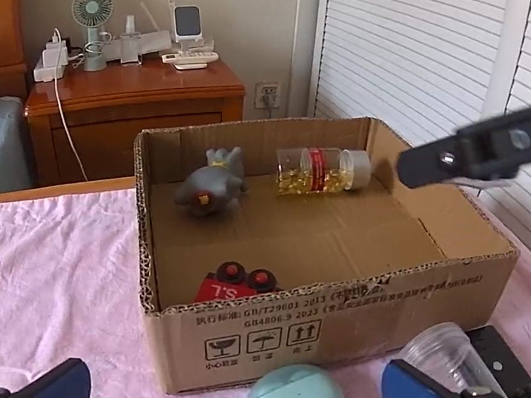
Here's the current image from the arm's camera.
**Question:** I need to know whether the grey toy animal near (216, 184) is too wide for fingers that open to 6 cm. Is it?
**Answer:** Nope.

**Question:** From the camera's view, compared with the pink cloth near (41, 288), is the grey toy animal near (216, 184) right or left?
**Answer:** Right.

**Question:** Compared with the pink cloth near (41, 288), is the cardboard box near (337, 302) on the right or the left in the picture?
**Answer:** Right.

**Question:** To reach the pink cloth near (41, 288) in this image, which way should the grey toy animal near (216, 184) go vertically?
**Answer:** Down.

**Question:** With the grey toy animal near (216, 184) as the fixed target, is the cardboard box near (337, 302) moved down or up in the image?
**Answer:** Up.

